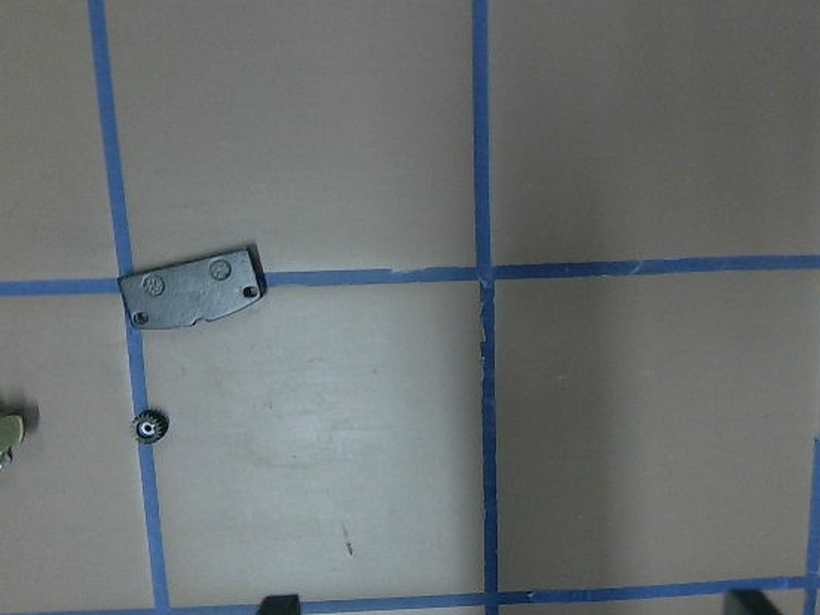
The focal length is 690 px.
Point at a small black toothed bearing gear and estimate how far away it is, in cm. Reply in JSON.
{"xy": [150, 424], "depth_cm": 47.1}
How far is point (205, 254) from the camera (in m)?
0.46
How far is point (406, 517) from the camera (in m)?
0.50
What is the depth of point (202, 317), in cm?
45.7
